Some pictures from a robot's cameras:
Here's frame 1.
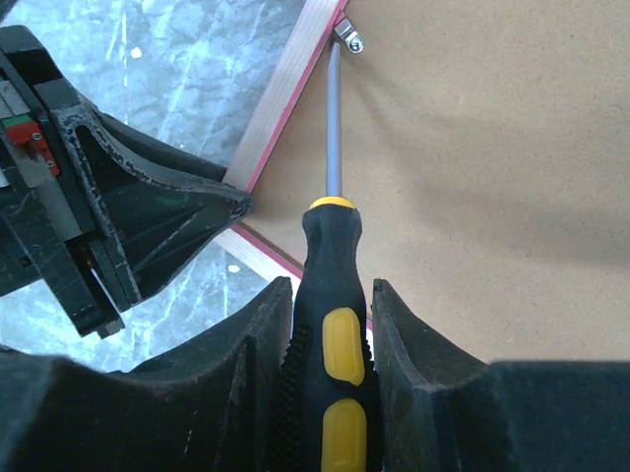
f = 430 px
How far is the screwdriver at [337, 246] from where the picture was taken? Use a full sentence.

The screwdriver at [337, 246] is at a depth of 12.7 centimeters.

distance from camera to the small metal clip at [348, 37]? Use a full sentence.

The distance between the lens and the small metal clip at [348, 37] is 19.9 centimeters.

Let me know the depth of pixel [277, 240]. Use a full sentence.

Along the camera's viewing axis, pixel [277, 240] is 24.8 centimeters out.

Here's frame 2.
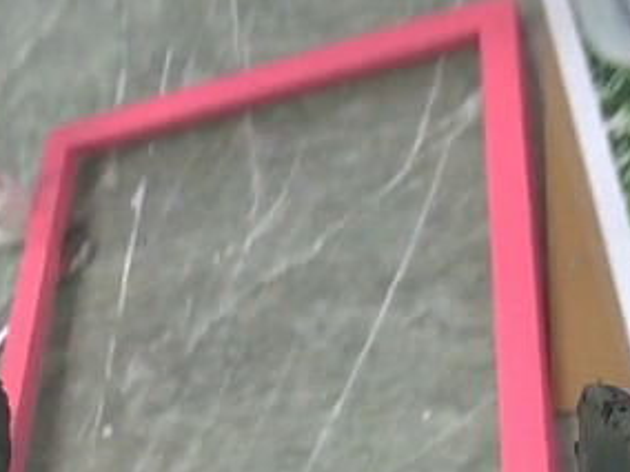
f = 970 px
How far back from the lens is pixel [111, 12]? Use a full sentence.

Pixel [111, 12] sits 76.1 centimeters from the camera.

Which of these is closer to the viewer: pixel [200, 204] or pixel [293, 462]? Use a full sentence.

Of the two, pixel [200, 204] and pixel [293, 462], the one nearest the camera is pixel [293, 462].

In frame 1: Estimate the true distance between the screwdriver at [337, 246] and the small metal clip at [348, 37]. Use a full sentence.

distance from the screwdriver at [337, 246] to the small metal clip at [348, 37] is roughly 12.0 centimeters

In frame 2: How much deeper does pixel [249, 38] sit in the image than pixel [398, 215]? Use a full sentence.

Subtracting the depth of pixel [398, 215] from that of pixel [249, 38] gives 13.2 centimeters.

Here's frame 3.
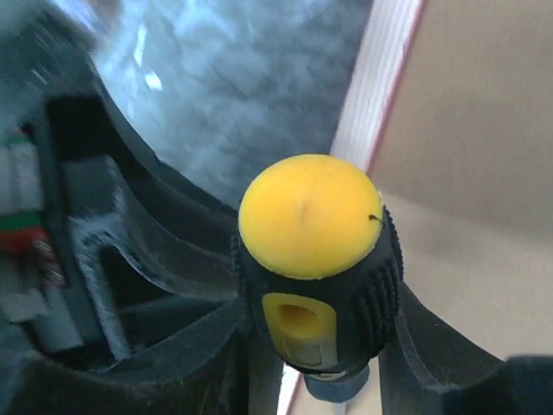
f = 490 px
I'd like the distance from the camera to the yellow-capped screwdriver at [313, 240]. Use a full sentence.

The estimated depth of the yellow-capped screwdriver at [313, 240] from the camera is 8.0 centimeters.

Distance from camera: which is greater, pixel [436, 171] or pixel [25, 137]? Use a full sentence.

When pixel [436, 171] and pixel [25, 137] are compared by camera distance, the farther is pixel [436, 171].

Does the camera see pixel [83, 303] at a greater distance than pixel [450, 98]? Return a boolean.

false

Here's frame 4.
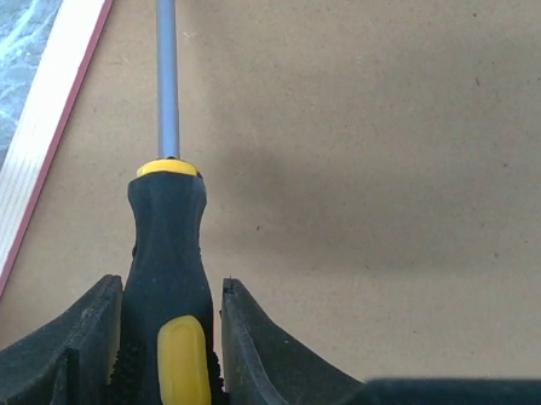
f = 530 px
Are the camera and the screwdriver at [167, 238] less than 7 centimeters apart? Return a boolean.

false

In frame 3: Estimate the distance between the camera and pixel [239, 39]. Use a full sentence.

The distance from the camera to pixel [239, 39] comes out to 19.4 centimeters.

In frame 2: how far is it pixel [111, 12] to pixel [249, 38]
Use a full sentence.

The real-world distance between pixel [111, 12] and pixel [249, 38] is approximately 15.1 centimeters.

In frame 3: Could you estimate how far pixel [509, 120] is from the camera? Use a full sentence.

The distance between the lens and pixel [509, 120] is 15.8 centimeters.

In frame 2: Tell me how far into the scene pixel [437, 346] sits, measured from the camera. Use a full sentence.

Measured from the camera, pixel [437, 346] is 48.7 centimeters away.

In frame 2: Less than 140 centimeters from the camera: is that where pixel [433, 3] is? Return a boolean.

true

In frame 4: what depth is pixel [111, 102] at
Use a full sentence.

The depth of pixel [111, 102] is 20.2 centimeters.

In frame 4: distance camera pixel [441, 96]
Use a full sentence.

The distance from the camera to pixel [441, 96] comes out to 20.8 centimeters.

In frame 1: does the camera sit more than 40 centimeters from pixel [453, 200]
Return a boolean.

false

